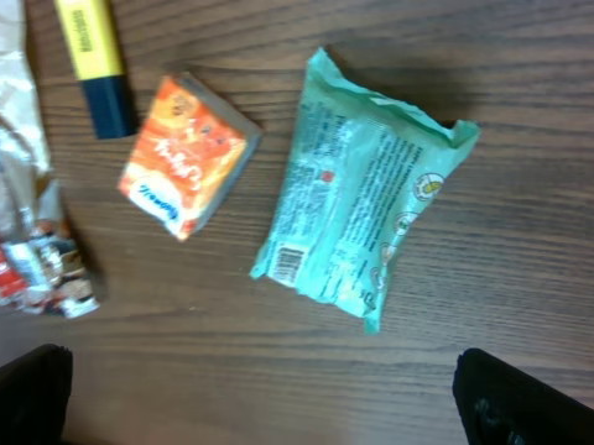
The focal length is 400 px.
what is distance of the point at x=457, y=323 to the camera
8.9 in

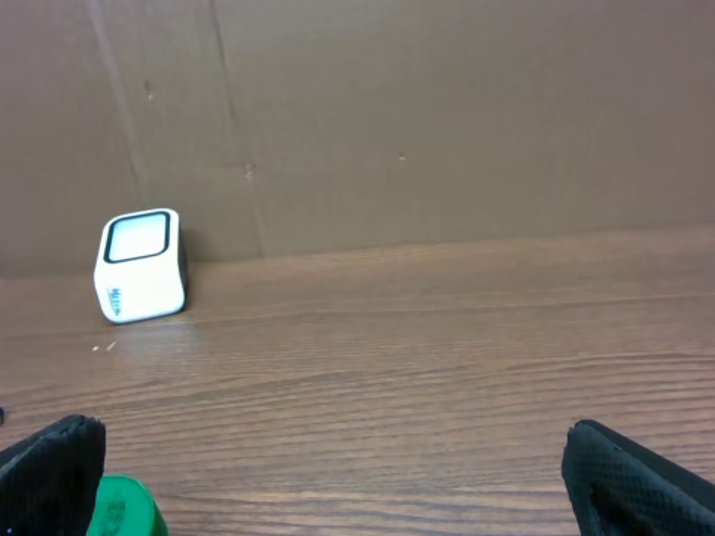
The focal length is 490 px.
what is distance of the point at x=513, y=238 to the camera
24.3 in

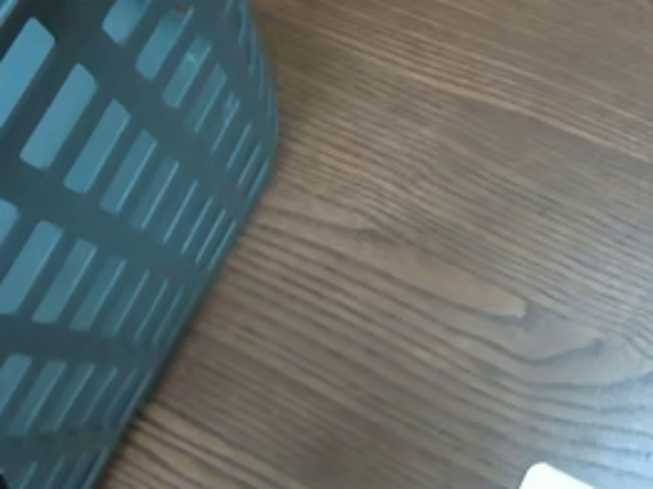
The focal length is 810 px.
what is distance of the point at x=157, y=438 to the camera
15.7 in

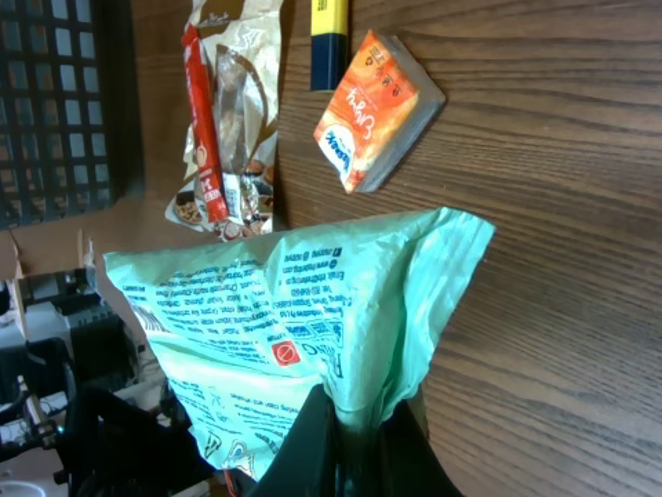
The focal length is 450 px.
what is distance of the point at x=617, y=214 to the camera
6.9 in

